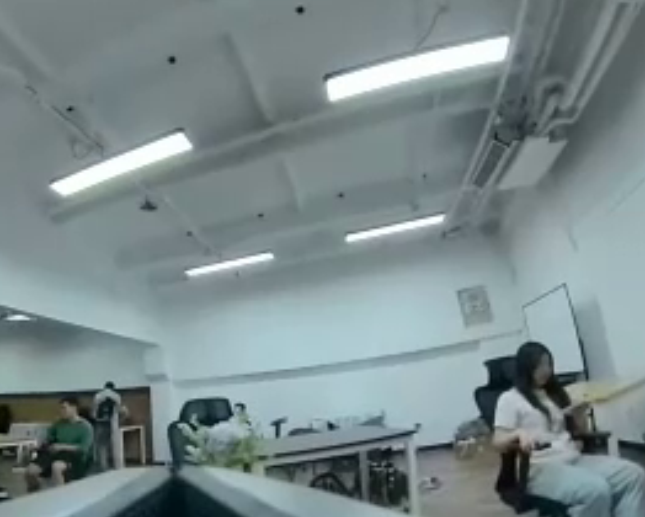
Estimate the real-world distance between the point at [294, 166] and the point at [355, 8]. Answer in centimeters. 185.0 centimeters.
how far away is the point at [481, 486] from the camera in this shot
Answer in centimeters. 330.2 centimeters.
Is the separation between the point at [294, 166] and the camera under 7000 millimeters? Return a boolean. True
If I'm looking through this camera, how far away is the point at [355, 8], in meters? 2.718 meters.
